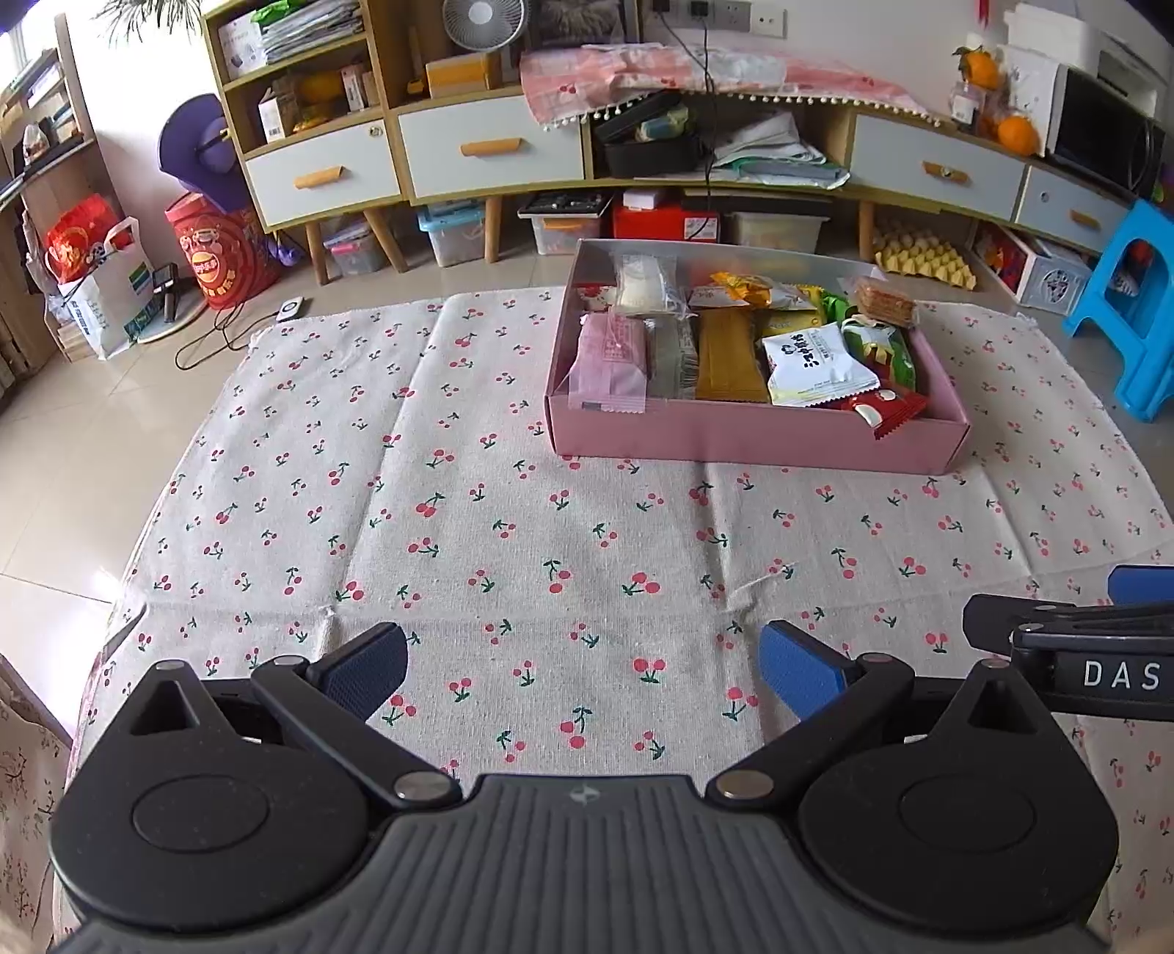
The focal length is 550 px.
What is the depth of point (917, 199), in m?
0.89
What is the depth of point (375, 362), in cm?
39.6
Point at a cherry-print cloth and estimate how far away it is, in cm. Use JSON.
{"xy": [373, 468], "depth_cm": 32.3}
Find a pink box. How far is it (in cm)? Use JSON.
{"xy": [723, 432], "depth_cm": 28.7}
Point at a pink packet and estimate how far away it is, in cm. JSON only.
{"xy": [609, 372], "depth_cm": 27.5}
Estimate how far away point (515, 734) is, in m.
0.22
